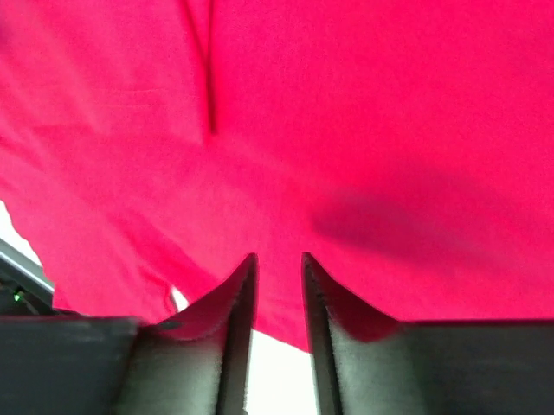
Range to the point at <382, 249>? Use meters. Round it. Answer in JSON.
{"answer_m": 0.15}

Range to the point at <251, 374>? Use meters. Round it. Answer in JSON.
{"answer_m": 0.09}

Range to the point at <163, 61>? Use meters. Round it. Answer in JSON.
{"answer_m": 0.15}

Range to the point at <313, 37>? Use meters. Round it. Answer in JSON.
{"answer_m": 0.12}

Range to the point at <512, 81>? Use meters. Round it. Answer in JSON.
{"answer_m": 0.10}

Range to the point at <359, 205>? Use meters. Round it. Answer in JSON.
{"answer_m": 0.15}

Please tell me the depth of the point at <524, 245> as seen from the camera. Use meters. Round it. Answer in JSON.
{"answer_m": 0.12}

